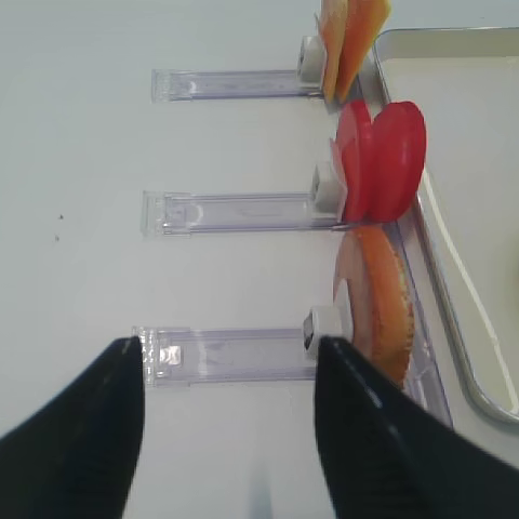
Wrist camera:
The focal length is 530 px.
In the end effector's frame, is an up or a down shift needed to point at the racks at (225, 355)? down
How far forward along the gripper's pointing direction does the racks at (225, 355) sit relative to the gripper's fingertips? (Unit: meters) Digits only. 0.180
